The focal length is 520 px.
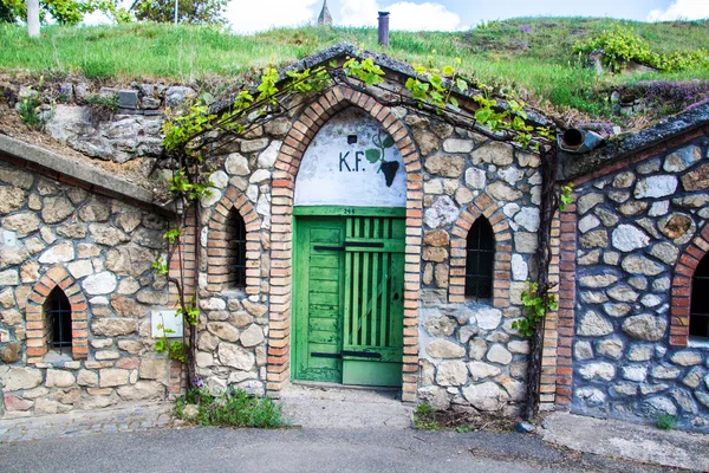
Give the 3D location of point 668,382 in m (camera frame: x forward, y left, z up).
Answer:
(5.52, -3.30, -1.54)

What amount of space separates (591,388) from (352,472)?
2788 mm

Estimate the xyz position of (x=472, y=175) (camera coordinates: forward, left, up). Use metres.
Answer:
(5.71, -1.28, 0.66)

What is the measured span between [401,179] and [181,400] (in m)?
3.67

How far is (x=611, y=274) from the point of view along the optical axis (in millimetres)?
5562

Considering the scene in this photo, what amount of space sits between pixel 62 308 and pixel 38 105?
2684 mm

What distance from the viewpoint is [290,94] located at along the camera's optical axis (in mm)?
5934

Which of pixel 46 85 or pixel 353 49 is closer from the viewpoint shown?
pixel 353 49

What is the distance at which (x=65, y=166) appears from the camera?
19.0ft

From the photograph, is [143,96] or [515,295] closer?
[515,295]

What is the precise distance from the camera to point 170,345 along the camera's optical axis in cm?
619

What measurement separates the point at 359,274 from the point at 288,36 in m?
10.2

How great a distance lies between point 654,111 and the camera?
668 centimetres

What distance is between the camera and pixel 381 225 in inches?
250

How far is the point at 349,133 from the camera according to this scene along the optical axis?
6.26 meters

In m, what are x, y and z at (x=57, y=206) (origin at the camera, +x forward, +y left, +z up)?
(5.96, 3.38, 0.34)

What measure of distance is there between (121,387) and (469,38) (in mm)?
14639

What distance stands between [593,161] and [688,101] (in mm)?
2326

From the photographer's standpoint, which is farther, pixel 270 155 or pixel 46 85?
pixel 46 85

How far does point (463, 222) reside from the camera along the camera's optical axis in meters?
5.73

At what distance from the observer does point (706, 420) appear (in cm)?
545
